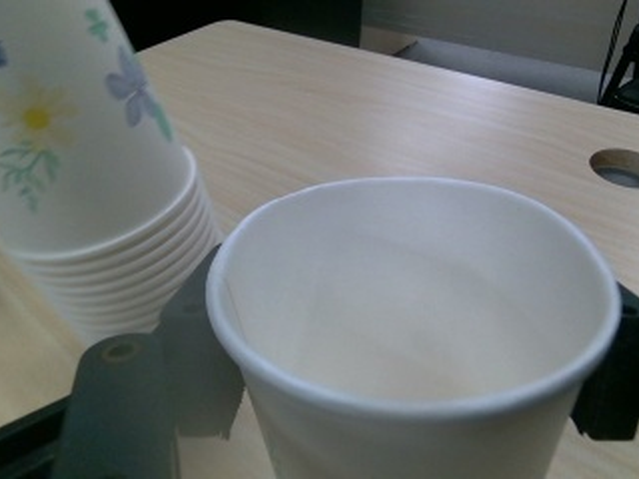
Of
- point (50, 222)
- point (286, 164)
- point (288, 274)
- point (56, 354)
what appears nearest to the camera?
point (288, 274)

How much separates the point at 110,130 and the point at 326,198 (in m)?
0.076

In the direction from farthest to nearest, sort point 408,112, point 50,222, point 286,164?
point 408,112 > point 286,164 > point 50,222

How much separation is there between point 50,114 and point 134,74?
2.9cm

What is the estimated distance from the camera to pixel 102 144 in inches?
5.15

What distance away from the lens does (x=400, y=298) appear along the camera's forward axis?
97 mm

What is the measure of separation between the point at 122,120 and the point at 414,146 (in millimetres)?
255

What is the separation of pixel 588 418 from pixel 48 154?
143 millimetres

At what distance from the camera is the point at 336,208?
0.095m

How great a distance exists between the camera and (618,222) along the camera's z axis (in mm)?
263

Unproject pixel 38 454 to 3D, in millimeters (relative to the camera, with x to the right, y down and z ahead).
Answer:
(-40, 30, 64)

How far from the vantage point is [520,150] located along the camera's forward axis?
330mm

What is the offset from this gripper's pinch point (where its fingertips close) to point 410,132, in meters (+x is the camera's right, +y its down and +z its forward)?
(0.061, -0.097, 0.250)

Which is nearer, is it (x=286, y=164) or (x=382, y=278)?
(x=382, y=278)

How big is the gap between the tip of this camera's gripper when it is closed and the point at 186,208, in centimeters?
8.3

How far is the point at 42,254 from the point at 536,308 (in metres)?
0.143

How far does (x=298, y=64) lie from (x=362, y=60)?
7.1 cm

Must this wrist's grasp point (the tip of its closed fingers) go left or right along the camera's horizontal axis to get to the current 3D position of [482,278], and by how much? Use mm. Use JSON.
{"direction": "right", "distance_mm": 18}

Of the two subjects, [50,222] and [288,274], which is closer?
[288,274]

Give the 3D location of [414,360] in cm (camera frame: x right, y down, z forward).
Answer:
(2.2, 2.8, 9.9)

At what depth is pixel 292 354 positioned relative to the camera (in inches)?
3.67

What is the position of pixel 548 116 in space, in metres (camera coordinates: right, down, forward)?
(0.198, -0.106, 0.361)

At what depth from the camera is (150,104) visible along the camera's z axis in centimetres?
14.5

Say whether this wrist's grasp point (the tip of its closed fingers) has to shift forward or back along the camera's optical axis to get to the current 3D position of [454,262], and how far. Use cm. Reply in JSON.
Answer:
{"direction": "back", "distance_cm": 1.9}

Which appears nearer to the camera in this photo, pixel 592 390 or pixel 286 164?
pixel 592 390

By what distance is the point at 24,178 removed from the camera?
126mm

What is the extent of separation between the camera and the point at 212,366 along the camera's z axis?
0.237 feet
